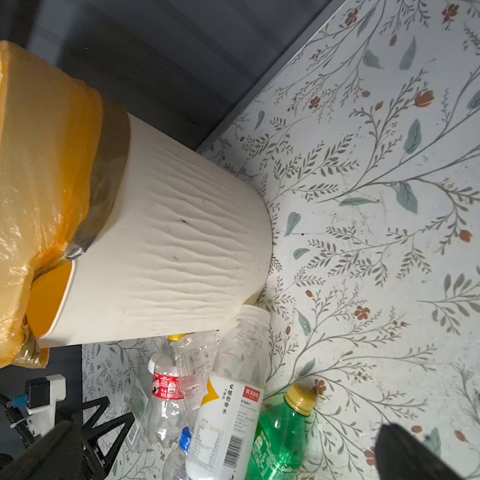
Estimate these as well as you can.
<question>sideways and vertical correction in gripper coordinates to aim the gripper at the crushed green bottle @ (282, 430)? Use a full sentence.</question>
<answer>In gripper coordinates, pointing the fingers straight at the crushed green bottle @ (282, 430) calls for a shift of 2.3 in to the right and 8.0 in down.</answer>
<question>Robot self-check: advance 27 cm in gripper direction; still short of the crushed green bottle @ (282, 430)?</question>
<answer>no</answer>
